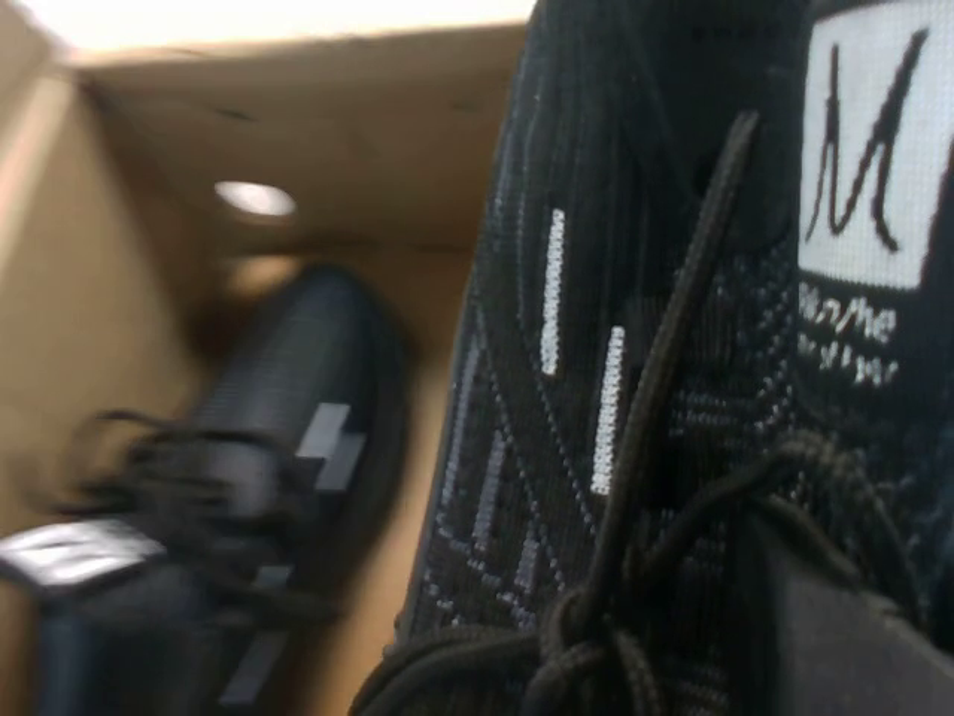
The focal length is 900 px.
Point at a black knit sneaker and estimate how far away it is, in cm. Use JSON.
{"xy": [194, 558], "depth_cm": 28.2}
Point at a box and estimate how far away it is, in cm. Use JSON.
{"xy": [134, 275], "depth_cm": 37.9}
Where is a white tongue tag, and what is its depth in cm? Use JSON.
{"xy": [57, 558], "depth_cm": 25.0}
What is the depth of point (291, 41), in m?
0.314
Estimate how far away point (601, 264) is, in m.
0.134
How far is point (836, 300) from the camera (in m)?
0.105
